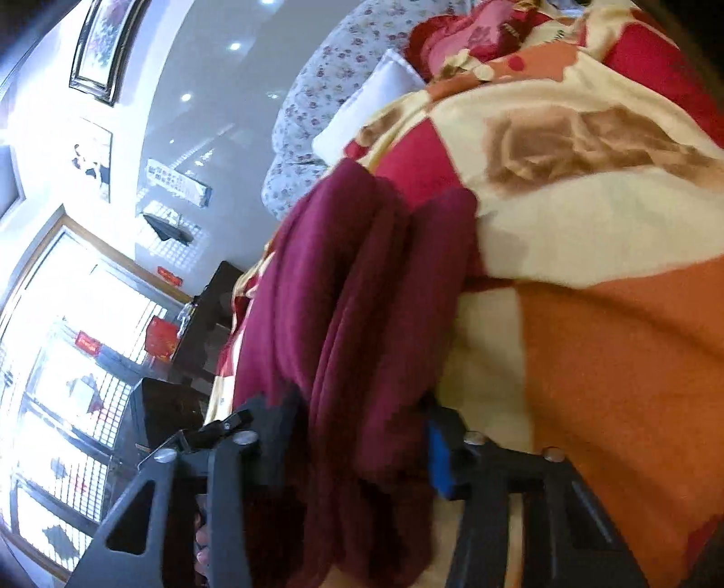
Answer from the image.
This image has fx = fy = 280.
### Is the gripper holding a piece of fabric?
Yes, it is.

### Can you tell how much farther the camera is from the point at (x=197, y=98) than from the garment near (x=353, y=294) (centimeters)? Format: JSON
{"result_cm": 77.2}

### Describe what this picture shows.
A black gripper holds a folded maroon cloth over a bed with a red, orange and cream patterned blanket, in a tilted view of a bright room with framed pictures and a large window.

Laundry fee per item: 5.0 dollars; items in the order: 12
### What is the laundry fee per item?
5.0 dollars

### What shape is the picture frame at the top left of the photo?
The picture frame is rectangular.

